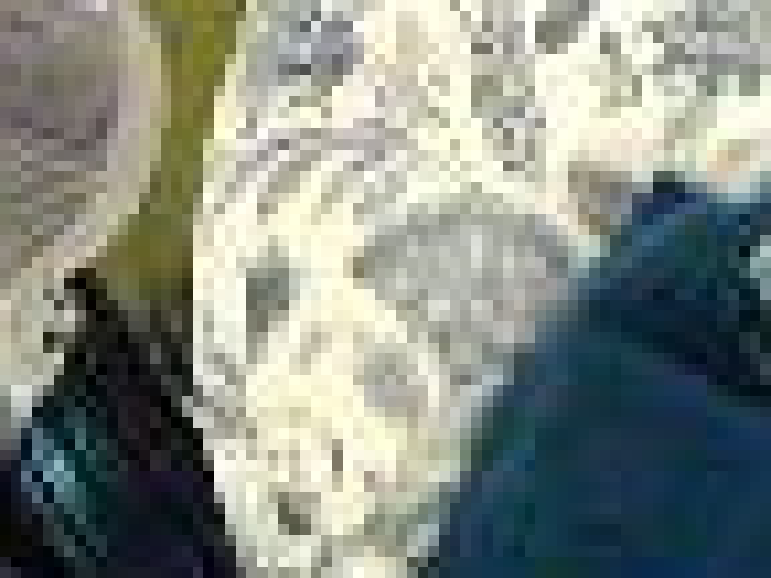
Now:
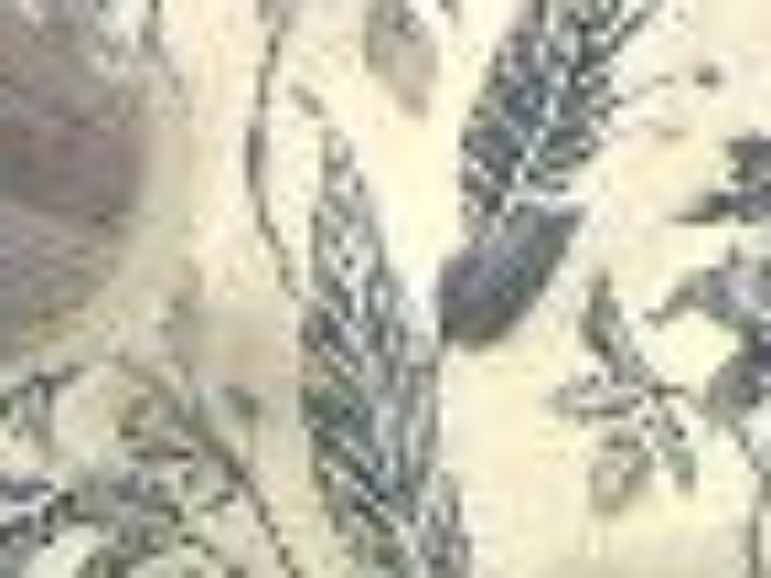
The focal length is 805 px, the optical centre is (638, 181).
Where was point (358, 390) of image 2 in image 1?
[497, 71]
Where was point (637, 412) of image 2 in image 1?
[621, 76]
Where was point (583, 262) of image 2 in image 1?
[600, 15]
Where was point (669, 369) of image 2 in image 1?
[634, 58]
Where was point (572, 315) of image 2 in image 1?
[595, 37]
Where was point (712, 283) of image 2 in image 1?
[655, 24]
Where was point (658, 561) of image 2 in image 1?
[624, 137]
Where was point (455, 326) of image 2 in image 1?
[543, 43]
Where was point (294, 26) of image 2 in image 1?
out of view
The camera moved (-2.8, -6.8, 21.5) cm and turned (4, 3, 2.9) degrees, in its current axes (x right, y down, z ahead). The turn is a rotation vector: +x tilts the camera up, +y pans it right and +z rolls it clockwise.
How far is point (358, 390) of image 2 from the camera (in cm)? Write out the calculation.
Same point in image 1: (497, 71)
Lens distortion: too large to triangulate
Estimated depth ~ 16.6 cm
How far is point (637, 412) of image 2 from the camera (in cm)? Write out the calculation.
Same point in image 1: (621, 76)
Lens distortion: small
Without the rotation = (621, 76) rotated by (-4, -3, -2.9) degrees = (575, 135)
Parallax in y = 135 - 412 = -277 px
Pixels from centre = 135 - 181 = -46 px
Depth = (focal length * move down - pixels from centre * move ahead) / parallax = (805 * (-6.8) - (-46) * 21.5) / (-277) = (-5474 - (-989)) / (-277) = -4485 / (-277) = 16.2 cm
